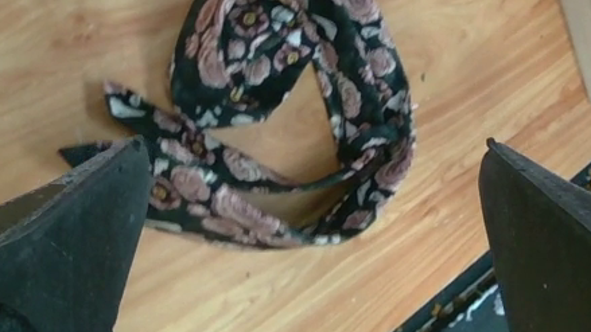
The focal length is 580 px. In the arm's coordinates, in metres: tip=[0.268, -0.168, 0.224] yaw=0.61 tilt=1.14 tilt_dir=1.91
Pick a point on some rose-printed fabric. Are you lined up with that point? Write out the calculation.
Rose-printed fabric: at (260, 31)
Where the gripper would land if it went straight down: (120, 166)
Offset right in the image ≈ 0.067 m
Offset up in the image ≈ 0.081 m
Image right, in the arm's axes = (cos(yaw), sin(yaw)) = (cos(0.61), sin(0.61)) = (0.820, 0.573)
Image up, in the arm's axes = (-sin(yaw), cos(yaw)) = (-0.573, 0.820)
Move = offset right · image right + offset up · image up = 0.067 · (0.820, 0.573) + 0.081 · (-0.573, 0.820) = (0.009, 0.105) m
Target = tip + move = (0.268, -0.168) + (0.009, 0.105) = (0.277, -0.063) m
Length of the move = √(0.009² + 0.105²) = 0.105 m
Lined up (within 0.02 m)? 0.105 ≥ 0.02, so no
